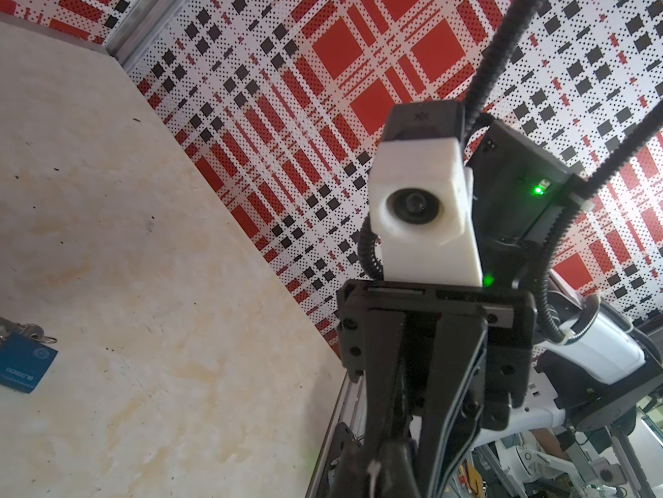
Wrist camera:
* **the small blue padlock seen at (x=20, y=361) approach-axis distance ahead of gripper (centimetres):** 15.7
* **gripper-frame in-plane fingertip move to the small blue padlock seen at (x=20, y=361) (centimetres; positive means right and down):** -27.8, 9.4
